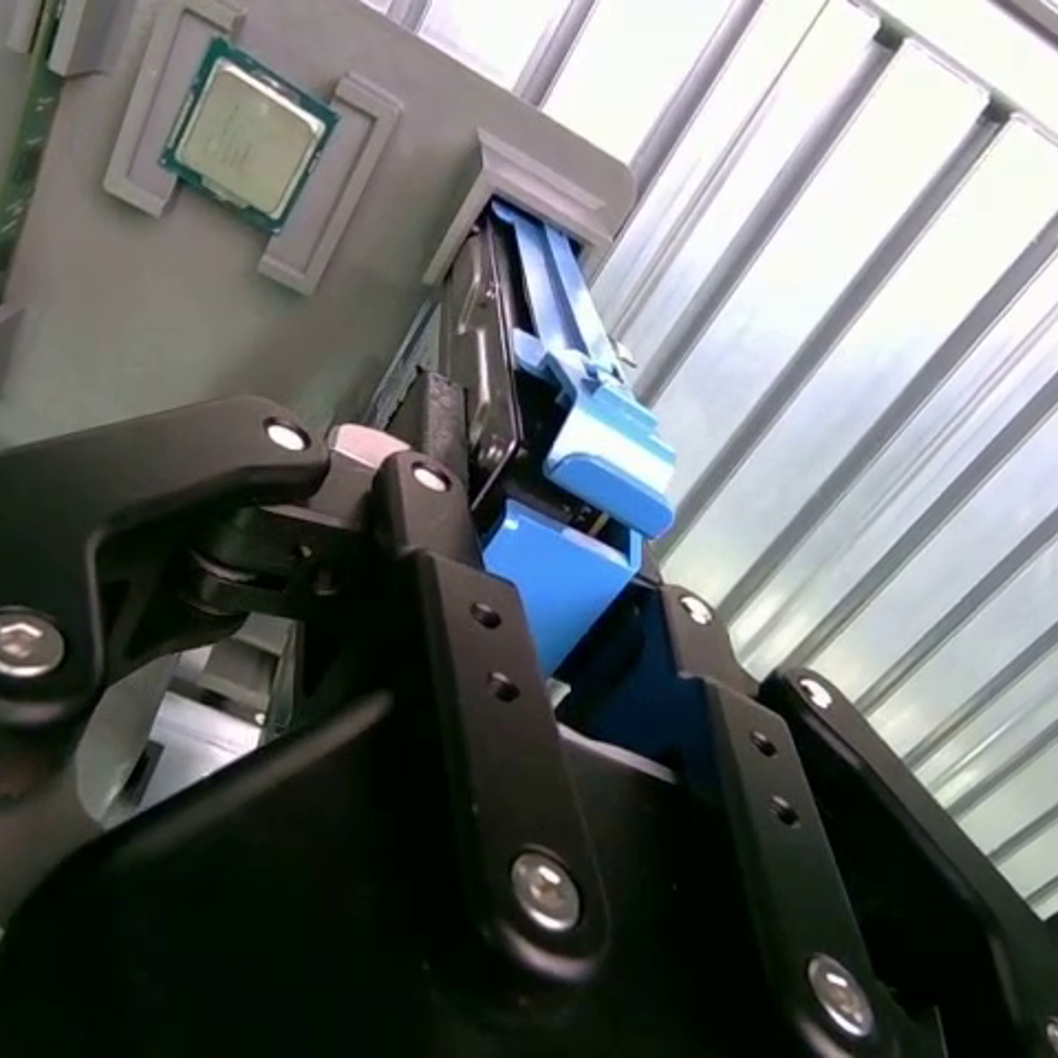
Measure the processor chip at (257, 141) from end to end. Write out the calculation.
True size ≈ 3.7 cm
Edges: (186, 100), (310, 173)
Apparent size = √((310 - 186)² + (173 - 100)²) = 144 px
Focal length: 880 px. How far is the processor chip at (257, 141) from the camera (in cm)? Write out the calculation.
Depth = focal length × true size / apparent size = 880 × 3.7 / 144 = 22.6 cm
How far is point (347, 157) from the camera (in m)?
0.242
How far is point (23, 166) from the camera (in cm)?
23.8
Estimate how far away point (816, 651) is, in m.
0.345
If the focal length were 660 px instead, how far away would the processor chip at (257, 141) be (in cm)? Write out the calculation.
Depth = focal length × true size / apparent size = 660 × 3.7 / 144 = 17.0 cm
